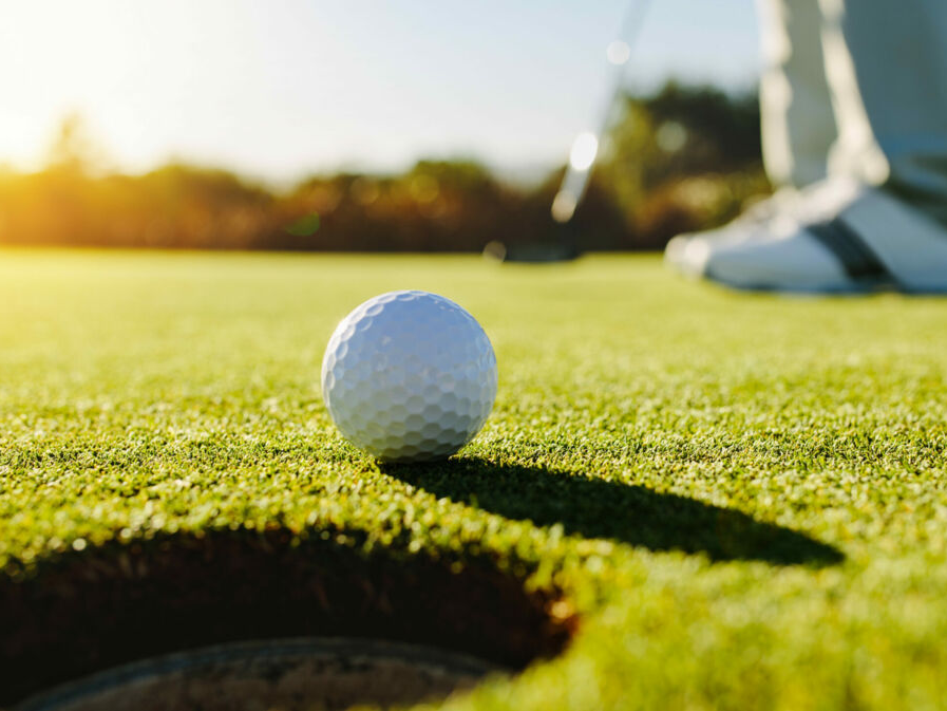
Operator: Find the true width of the golf ball seen at (x=410, y=377).
A) 0.04m
B) 0.07m
C) 0.03m
Robot: A) 0.04m
Operator: I'd like the distance from the camera to the golf ball seen at (x=410, y=377).
A) 0.15m
B) 0.28m
Robot: B) 0.28m
